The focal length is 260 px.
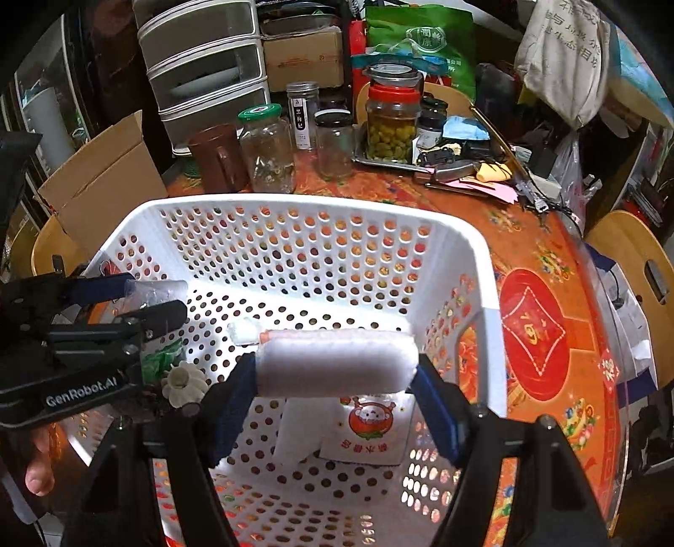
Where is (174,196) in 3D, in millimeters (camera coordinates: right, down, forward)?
(-323, -187, 429)

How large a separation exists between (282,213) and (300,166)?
0.301 meters

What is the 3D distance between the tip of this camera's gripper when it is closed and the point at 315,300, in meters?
0.129

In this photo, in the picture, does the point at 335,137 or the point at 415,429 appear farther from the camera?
the point at 335,137

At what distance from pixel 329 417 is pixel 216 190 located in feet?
1.290

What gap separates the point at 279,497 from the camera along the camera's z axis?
0.147 m

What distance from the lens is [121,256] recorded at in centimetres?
18.8

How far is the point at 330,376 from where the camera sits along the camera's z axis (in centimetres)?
10.7

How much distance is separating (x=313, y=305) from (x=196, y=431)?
0.644ft

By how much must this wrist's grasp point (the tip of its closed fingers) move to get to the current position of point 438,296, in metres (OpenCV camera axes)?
(0.079, -0.031, 0.059)

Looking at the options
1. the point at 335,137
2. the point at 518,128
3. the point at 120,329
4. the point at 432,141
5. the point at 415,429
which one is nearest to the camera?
the point at 120,329

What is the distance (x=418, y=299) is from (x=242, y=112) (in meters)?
0.332

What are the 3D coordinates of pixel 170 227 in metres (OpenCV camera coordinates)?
(-0.166, -0.063, 0.221)

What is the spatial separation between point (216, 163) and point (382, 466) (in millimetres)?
446

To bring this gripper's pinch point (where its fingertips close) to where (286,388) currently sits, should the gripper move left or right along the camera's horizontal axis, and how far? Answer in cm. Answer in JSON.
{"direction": "left", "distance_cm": 2.2}

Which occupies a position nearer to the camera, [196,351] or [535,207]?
[196,351]

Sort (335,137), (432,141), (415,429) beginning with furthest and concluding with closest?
(432,141), (335,137), (415,429)

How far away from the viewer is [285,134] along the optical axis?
0.314m

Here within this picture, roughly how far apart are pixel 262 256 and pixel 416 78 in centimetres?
40.8

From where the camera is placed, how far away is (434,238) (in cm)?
16.5

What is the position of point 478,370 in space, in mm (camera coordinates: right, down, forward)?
(70, 40, 106)

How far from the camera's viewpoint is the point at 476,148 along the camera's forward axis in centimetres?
35.9

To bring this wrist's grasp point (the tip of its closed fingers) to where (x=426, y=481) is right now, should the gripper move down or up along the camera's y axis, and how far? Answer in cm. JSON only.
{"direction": "down", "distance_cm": 8.2}

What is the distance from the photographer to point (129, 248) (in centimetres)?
19.6

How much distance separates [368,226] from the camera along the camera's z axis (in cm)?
17.7

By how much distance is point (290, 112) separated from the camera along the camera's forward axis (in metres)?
0.398

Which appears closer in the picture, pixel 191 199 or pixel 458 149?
pixel 191 199
